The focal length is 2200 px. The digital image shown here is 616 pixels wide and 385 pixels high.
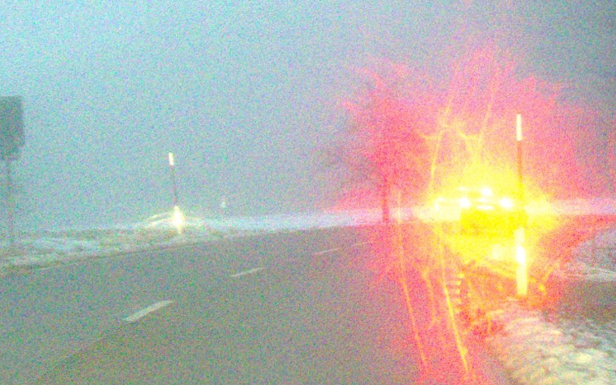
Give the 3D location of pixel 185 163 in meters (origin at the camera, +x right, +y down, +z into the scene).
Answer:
(-3.06, -0.72, 54.86)

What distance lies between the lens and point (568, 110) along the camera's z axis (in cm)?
2615

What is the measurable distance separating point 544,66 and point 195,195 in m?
29.6

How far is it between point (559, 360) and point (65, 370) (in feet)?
12.9

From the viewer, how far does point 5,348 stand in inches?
778

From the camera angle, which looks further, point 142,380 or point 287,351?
point 287,351

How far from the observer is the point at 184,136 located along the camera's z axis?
54929 millimetres

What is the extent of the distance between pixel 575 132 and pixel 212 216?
97.0ft

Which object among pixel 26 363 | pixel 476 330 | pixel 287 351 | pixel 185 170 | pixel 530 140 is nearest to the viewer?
pixel 26 363

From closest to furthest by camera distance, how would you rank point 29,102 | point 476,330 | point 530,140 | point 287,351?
point 287,351, point 476,330, point 530,140, point 29,102

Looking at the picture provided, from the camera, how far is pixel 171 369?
17974 mm

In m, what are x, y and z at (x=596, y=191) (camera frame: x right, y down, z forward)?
(3.42, -0.01, 26.19)

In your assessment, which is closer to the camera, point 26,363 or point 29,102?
point 26,363

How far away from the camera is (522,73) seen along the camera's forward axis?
2623cm

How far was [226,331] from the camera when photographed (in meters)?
21.7

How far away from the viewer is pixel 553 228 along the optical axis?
2618 centimetres

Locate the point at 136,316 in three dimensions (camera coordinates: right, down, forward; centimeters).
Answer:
(-191, 138, 2448)

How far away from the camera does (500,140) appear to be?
85.6ft

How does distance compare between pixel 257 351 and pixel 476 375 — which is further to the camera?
pixel 257 351

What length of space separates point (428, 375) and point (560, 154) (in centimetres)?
882

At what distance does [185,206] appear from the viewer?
54.9 metres

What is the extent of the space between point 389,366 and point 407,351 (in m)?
1.96

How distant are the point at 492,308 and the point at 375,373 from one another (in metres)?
8.45
